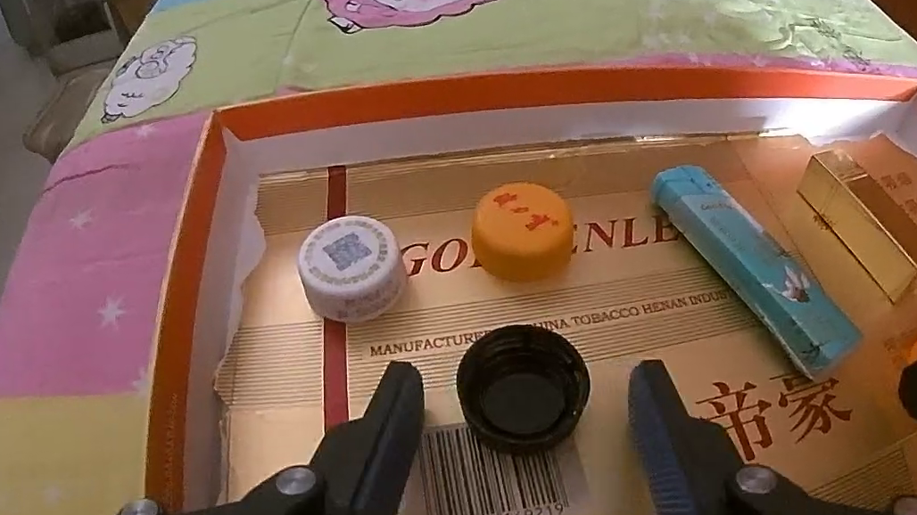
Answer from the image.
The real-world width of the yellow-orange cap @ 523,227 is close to 2.8 cm.
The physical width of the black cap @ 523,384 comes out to 3.0 cm.
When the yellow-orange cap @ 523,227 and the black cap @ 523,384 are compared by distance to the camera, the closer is the black cap.
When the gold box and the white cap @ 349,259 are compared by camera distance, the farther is the gold box.
